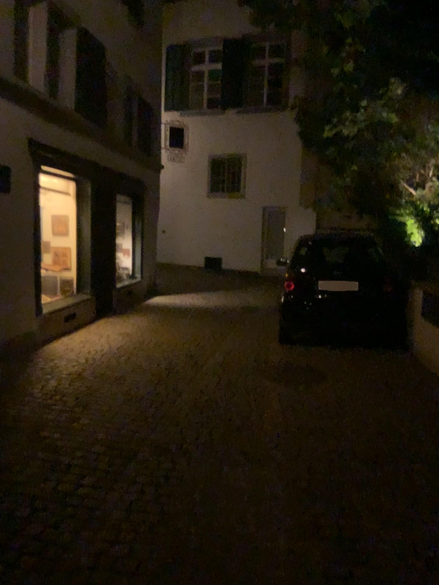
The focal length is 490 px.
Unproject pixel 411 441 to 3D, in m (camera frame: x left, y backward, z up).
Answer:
(-1.42, -3.64, -1.14)

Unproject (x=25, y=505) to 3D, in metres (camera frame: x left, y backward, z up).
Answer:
(1.05, -2.69, -1.19)

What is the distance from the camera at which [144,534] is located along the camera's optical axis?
8.09 ft

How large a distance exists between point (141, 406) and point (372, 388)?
217 centimetres

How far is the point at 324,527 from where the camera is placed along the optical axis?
2537mm

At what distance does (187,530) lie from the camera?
2502 millimetres

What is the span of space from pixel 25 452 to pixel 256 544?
1710 mm

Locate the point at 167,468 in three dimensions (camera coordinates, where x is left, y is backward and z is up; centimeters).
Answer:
(33, -318, -117)

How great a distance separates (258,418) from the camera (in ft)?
13.4

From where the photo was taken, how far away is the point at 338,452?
11.3 ft

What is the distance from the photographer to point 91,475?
10.0 ft

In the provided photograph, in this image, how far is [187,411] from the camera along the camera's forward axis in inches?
166

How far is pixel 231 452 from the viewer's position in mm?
3412

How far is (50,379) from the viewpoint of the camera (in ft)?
15.5
